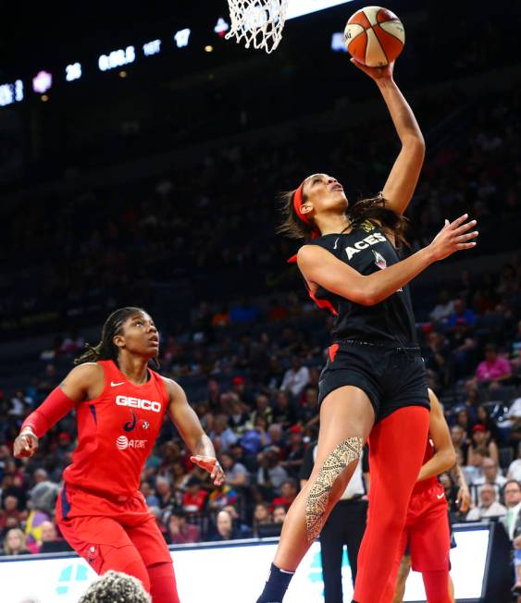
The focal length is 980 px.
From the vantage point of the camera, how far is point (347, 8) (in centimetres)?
1464

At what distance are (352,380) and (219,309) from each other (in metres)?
16.1

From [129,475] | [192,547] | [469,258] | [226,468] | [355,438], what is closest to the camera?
[355,438]

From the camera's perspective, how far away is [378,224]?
4.82 m

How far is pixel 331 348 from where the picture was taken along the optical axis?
451cm

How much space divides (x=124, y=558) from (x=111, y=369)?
1.17 m

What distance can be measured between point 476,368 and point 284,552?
10.6m

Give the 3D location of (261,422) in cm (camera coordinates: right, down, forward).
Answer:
(1, 181, 1461)

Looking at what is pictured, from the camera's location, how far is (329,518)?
761cm

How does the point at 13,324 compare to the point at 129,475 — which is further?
the point at 13,324

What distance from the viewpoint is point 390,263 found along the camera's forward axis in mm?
4551

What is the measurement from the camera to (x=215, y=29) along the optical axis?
16578 mm

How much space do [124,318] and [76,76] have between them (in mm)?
13889

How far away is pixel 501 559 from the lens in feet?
27.0

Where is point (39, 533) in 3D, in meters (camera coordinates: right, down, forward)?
(-2.89, 3.03, 12.77)

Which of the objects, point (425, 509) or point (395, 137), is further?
point (395, 137)

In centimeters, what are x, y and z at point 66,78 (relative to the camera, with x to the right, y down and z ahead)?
(-380, -437, 1909)

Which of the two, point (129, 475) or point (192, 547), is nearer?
point (129, 475)

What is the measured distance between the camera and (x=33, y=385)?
19844mm

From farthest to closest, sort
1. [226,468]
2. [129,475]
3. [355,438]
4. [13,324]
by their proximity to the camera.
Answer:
[13,324]
[226,468]
[129,475]
[355,438]

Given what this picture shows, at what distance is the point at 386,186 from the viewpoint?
4.95 meters

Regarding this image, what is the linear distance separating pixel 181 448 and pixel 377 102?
11.4 meters

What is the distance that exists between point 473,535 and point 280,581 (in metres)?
4.65
